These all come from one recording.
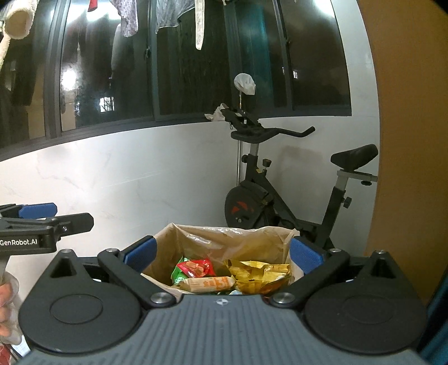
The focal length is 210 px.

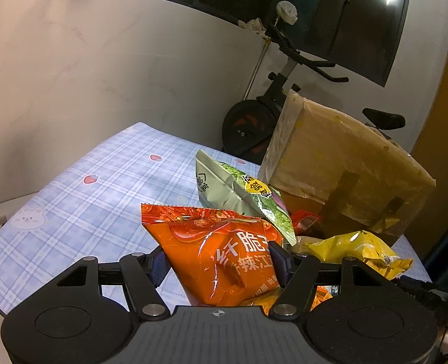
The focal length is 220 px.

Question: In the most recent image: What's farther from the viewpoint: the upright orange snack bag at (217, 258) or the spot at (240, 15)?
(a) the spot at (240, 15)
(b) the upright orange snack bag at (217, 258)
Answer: a

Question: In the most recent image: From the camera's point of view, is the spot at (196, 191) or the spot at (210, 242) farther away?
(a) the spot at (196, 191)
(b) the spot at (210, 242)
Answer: a

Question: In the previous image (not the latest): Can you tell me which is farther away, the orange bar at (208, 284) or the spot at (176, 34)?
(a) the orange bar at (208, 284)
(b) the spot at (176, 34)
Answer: b

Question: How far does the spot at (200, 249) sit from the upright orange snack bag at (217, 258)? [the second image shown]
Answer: 10 mm

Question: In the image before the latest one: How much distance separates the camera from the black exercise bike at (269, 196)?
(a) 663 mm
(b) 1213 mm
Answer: b

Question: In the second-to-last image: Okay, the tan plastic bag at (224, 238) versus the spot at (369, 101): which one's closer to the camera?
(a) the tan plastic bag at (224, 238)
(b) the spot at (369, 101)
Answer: a

